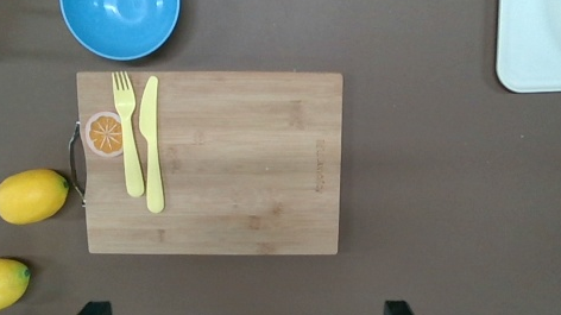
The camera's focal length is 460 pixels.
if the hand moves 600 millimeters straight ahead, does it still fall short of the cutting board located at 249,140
no
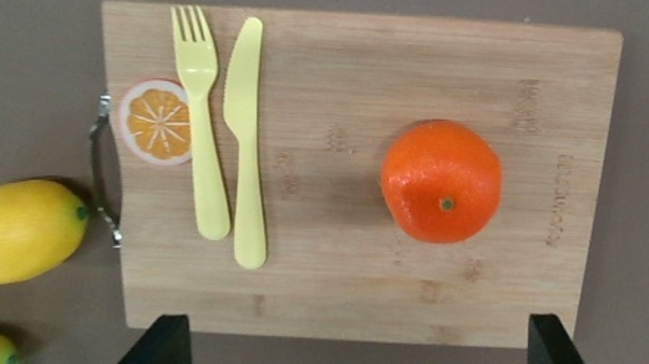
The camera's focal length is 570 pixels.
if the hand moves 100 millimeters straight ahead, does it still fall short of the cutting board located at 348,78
yes
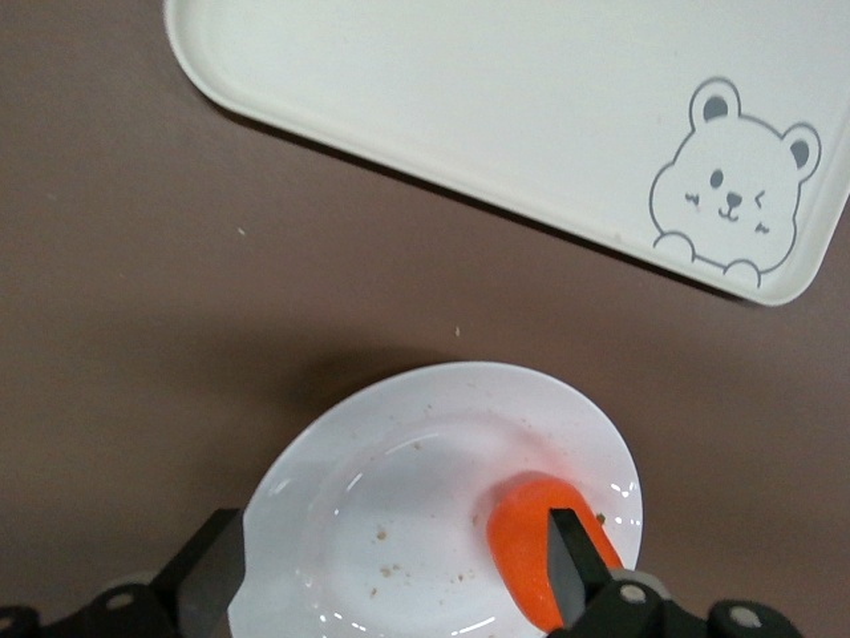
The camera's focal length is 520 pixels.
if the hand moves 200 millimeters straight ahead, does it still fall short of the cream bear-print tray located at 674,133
no
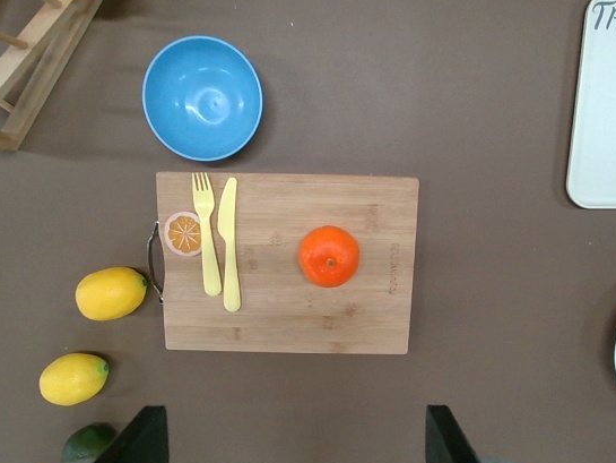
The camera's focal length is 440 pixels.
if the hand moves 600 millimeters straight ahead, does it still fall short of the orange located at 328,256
no
